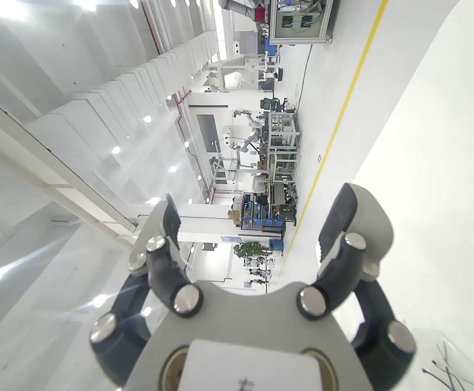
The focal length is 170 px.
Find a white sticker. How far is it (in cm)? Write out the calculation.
Location: (214, 366)
Edge pixels: (184, 365), (318, 365)
Apparent span = 318 - 184 = 134 px
True span ~ 3.5 cm
Distance from the camera = focal length * true span / apparent span = 170 * 3.5 / 134 = 4.4 cm
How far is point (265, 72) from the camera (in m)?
6.08
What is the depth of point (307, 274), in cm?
312.9
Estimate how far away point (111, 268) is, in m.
4.70
